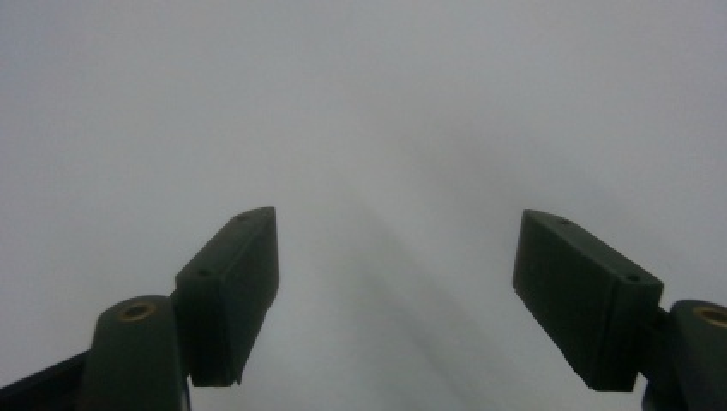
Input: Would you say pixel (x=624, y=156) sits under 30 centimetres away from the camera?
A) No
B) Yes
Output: B) Yes
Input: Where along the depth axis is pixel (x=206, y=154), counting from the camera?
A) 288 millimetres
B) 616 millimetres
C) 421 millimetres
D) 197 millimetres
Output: D) 197 millimetres
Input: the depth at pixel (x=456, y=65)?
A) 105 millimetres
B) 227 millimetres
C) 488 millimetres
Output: B) 227 millimetres
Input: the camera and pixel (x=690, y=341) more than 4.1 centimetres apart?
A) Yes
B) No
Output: A) Yes
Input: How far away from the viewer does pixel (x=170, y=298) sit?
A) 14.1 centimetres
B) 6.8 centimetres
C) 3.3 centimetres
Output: B) 6.8 centimetres
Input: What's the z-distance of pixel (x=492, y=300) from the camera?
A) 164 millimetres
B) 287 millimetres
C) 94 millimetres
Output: A) 164 millimetres
